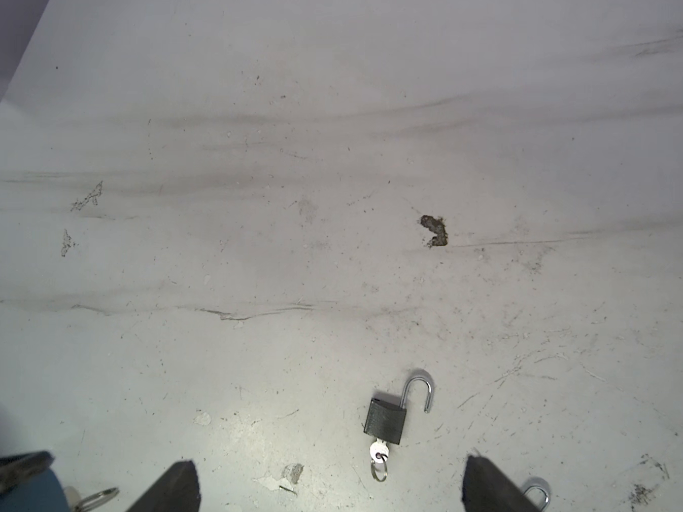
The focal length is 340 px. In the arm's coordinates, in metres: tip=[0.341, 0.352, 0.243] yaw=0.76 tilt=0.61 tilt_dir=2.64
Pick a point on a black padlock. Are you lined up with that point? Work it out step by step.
Black padlock: at (384, 416)
Spot straight below the gripper: (374, 369)
Error right in the picture ~ 0.009 m
Error up in the picture ~ -0.036 m
Picture right, in the arm's axes = (cos(yaw), sin(yaw)) = (cos(0.76), sin(0.76)) = (0.725, 0.689)
Picture up, in the arm's axes = (-sin(yaw), cos(yaw)) = (-0.689, 0.725)
Move = error right * picture right + error up * picture up = 0.009 * (0.725, 0.689) + (-0.036) * (-0.689, 0.725) = (0.031, -0.020) m
New position = tip + move = (0.341, 0.352) + (0.031, -0.020) = (0.372, 0.332) m
Length of the move = sqrt(0.031**2 + (-0.020)**2) = 0.037 m
Lined up (within 0.02 m)? 0.037 >= 0.02, so no
